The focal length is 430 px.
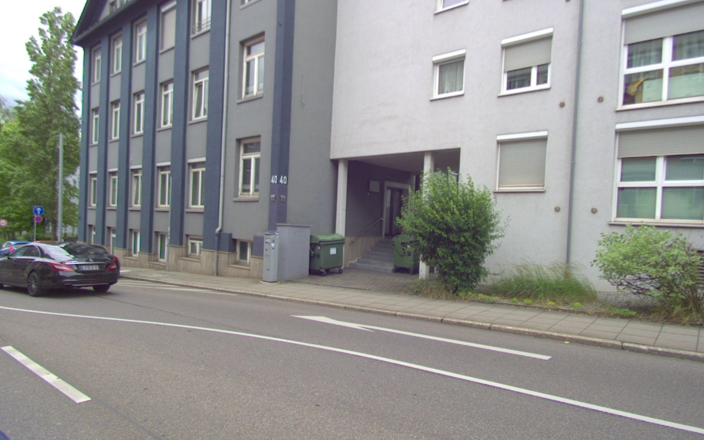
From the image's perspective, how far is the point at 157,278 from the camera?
1716 centimetres

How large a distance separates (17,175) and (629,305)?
43.8 m

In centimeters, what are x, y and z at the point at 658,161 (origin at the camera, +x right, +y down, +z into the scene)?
(719, -133, 1035)

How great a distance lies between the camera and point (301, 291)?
1245 cm

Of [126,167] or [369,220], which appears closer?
[369,220]

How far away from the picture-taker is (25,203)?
113 ft

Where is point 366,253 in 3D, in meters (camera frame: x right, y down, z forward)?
(0.63, 1.41, 18.80)

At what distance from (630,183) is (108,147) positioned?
25.5 m

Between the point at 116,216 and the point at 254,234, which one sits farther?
the point at 116,216

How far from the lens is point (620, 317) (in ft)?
27.2

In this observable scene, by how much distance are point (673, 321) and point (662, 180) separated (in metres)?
4.00

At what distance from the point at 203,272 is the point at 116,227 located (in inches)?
370

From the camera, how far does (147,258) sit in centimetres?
2102

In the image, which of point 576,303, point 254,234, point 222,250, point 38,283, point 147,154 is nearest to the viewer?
point 576,303

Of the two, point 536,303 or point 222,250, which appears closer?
point 536,303

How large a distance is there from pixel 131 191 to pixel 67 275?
14.1 m

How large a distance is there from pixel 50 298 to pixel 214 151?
863 centimetres

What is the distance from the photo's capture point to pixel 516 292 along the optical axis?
1031 centimetres

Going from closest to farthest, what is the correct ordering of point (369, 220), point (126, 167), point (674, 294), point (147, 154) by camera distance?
point (674, 294)
point (369, 220)
point (147, 154)
point (126, 167)

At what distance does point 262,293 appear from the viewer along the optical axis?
1223 centimetres

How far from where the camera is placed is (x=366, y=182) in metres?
18.9

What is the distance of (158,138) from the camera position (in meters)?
20.9

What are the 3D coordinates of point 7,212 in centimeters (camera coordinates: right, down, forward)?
(-3129, -70, 3849)
